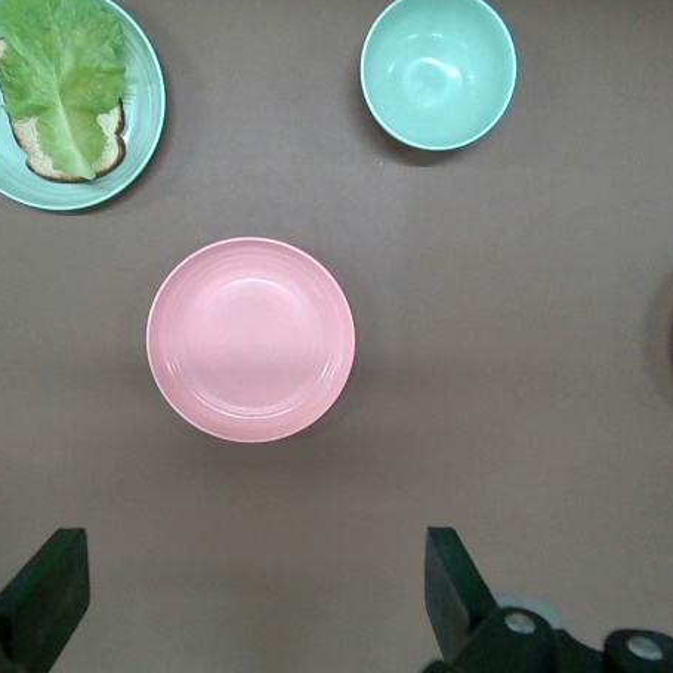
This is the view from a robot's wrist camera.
For the next grasp on the pink plate near 252,333, shift left or shift right?
[A] right
[B] left
B
How far forward along the gripper's axis does the pink plate near 252,333 sit relative to the gripper's fingertips?
[A] 23.5 centimetres
[B] 71.5 centimetres
[C] 13.5 centimetres
[D] 41.0 centimetres
D
camera view, up or down, to get the fingers pointed at the pink plate near 252,333
[A] up
[B] down
A
